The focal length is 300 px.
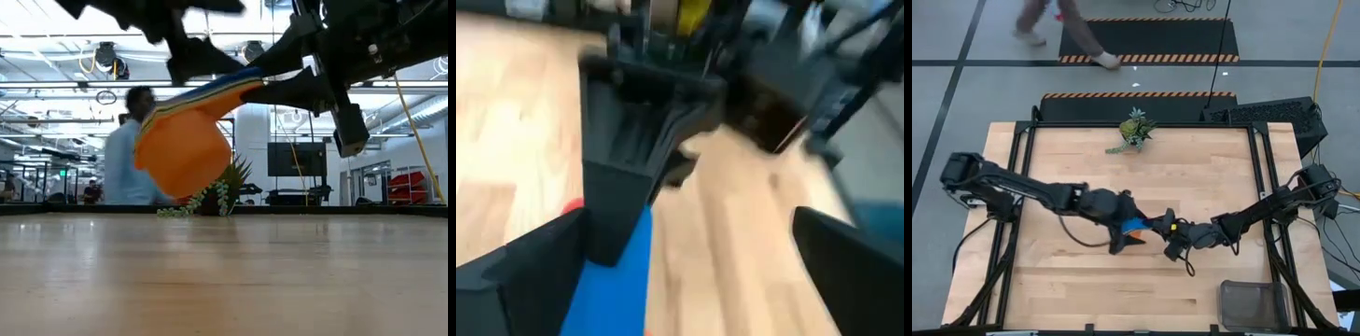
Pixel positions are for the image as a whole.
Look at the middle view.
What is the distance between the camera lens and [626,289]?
10.9 cm

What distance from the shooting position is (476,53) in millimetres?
377

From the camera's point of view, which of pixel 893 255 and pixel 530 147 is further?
pixel 530 147

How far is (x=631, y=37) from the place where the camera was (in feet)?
0.423

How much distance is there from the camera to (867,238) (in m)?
0.081

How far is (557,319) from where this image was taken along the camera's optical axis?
80 millimetres

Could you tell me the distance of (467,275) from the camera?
0.188 feet

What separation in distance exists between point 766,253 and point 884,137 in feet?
6.923

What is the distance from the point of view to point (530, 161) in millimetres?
305

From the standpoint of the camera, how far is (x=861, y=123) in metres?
2.051

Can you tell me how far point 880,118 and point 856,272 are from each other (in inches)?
97.78

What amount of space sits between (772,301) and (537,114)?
0.321 meters

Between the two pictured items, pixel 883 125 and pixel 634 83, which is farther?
pixel 883 125

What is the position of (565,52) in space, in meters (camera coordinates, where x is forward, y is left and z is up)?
(0.427, 0.165, 0.166)

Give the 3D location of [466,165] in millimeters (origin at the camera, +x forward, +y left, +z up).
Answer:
(283, 209, 2)

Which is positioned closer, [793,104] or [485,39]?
[793,104]

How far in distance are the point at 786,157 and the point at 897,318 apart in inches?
14.46
